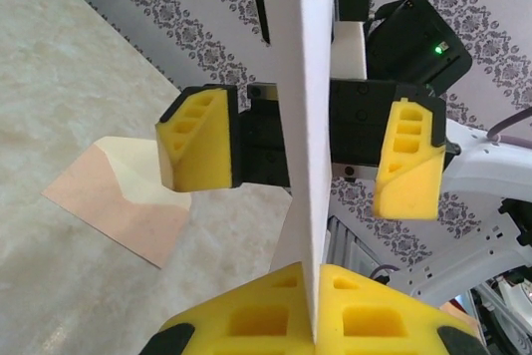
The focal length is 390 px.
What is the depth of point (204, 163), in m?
0.20
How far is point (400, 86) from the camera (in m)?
0.21
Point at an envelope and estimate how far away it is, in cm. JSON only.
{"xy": [112, 187], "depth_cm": 50.4}
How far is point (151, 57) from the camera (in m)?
0.81
